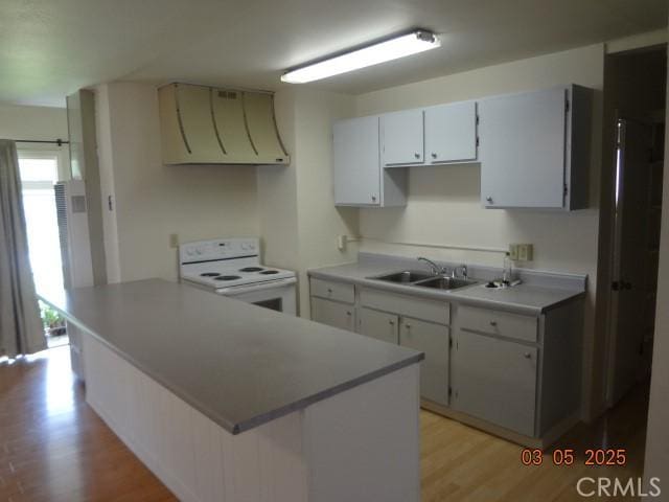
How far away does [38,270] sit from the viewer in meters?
5.06

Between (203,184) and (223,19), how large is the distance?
6.70 ft

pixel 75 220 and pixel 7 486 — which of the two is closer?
pixel 7 486

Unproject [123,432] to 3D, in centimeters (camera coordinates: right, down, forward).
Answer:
(-131, 113, 311)

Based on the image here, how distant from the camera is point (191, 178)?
13.5 feet

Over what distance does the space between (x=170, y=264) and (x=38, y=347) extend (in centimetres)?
196

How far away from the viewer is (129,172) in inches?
147

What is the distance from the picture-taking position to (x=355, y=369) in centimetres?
179

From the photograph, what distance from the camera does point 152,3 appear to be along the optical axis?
6.97 feet

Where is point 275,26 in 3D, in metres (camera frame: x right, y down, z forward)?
(-0.29, -1.11, 2.46)

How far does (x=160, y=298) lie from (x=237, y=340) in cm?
107

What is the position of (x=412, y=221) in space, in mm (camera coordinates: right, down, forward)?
(643, -246, 4117)

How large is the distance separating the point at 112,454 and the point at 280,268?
1933 millimetres

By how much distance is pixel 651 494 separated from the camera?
1.84 meters

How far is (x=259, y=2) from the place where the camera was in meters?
2.14

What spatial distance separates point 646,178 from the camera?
11.5 feet

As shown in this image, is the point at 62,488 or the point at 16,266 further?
the point at 16,266

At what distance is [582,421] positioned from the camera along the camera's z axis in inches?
127

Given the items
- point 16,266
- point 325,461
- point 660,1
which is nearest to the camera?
point 325,461

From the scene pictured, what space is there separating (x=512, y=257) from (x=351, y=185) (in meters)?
1.40

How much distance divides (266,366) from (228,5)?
154 cm

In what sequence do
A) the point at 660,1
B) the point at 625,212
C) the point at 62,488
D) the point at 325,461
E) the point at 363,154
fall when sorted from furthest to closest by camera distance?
the point at 363,154 → the point at 625,212 → the point at 62,488 → the point at 660,1 → the point at 325,461
